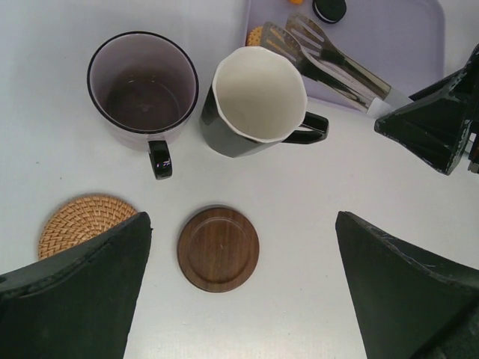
<question>In a right-to-left scan of the image, is the wicker coaster at (92, 213) met before or after the midpoint?</question>
<answer>after</answer>
<question>Counting pixel columns from the left edge, does the wicker coaster at (92, 213) come before the middle column?</question>
<answer>yes</answer>
<question>Seen from the wrist camera, if a straight sideways move brings the gripper against the mauve mug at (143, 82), which side of the mauve mug, left or right, stays untouched?</question>
<answer>left</answer>
<question>If the gripper's shell got scuffed by the mauve mug, which side, right or left in the camera's view, would the scuff least likely be on?</question>
<answer>right</answer>
